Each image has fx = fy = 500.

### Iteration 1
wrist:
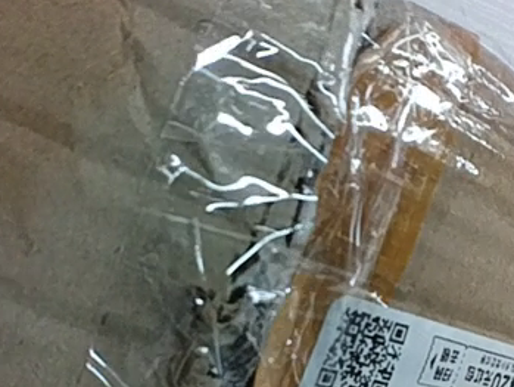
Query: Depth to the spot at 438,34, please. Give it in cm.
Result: It's about 10.1 cm away.
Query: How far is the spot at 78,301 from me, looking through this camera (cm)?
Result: 7.6 cm.

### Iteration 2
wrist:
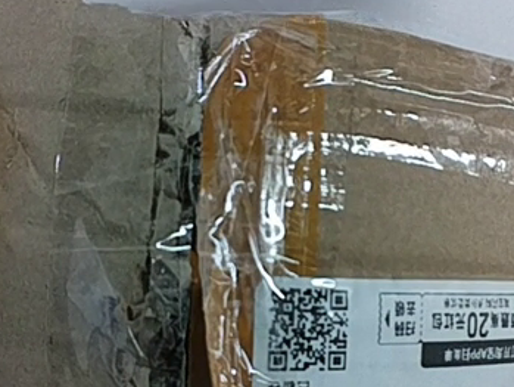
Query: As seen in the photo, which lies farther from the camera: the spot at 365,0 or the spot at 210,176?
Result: The spot at 365,0, I'd say.
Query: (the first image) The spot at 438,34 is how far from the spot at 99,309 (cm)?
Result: Roughly 8.7 cm in a straight line.
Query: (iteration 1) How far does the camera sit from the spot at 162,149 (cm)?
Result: The spot at 162,149 sits about 8.3 cm away.
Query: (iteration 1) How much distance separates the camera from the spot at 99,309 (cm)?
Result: 7.7 cm, roughly.
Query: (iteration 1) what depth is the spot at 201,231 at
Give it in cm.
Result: It's 8.4 cm away.
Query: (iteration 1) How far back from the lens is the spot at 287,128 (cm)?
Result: Somewhere near 8.9 cm.
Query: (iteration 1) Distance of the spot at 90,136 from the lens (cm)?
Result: Somewhere near 7.9 cm.
